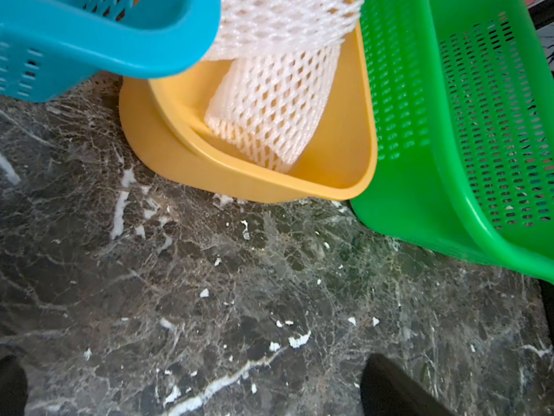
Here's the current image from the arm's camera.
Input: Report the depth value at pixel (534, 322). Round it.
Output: About 21 in.
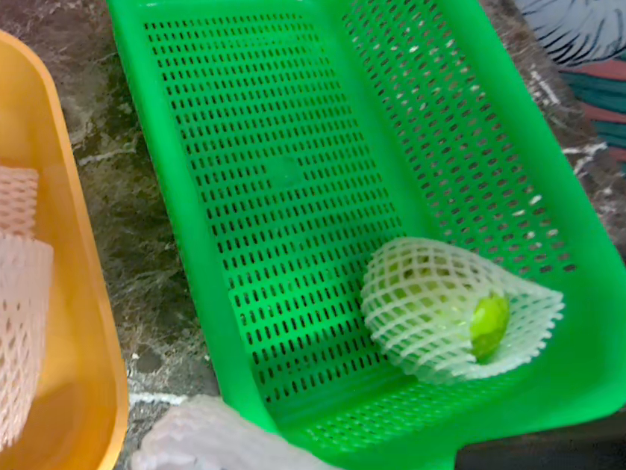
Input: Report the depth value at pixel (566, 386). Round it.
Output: About 13 in.
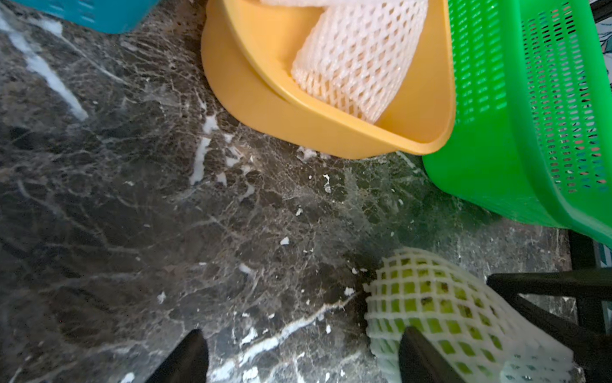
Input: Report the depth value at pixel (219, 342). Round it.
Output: About 6 in.
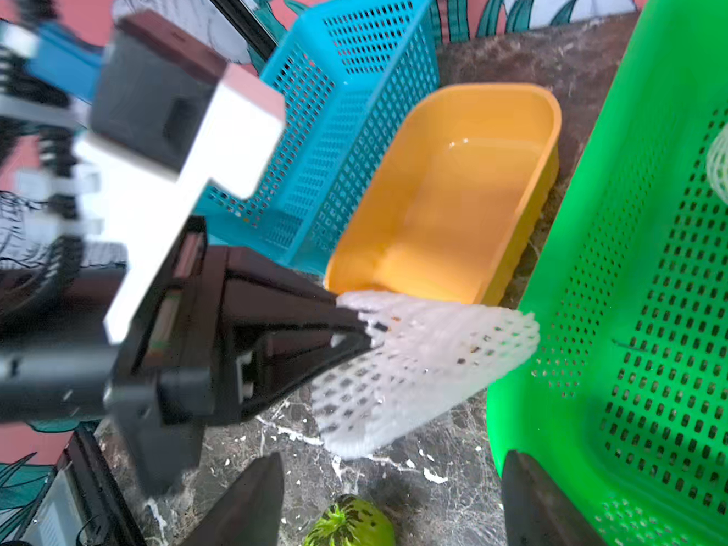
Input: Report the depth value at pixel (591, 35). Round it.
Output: About 14 in.
